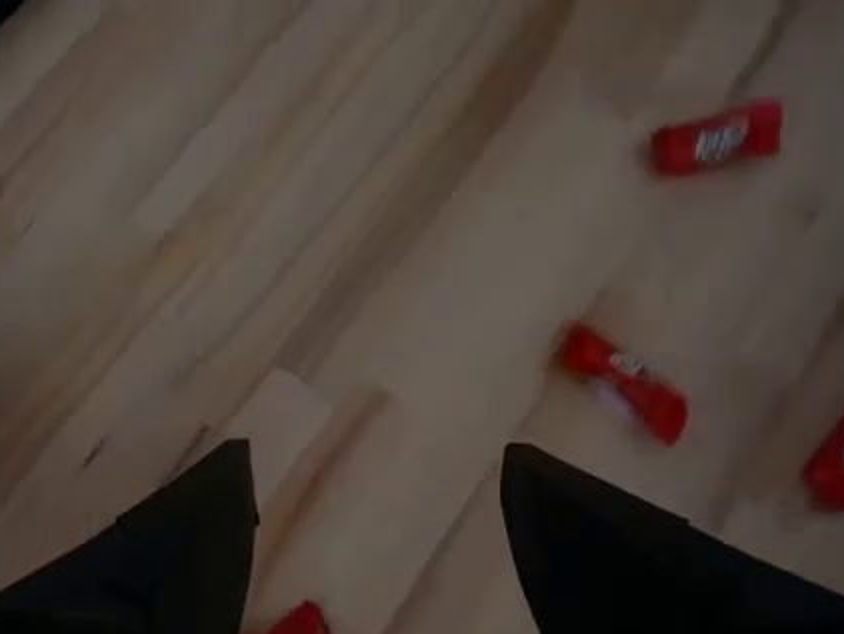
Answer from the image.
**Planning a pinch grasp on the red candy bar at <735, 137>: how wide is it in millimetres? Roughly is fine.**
approximately 30mm

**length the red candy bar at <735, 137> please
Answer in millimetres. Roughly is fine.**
approximately 78mm

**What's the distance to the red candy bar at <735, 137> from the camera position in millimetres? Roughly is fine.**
approximately 405mm

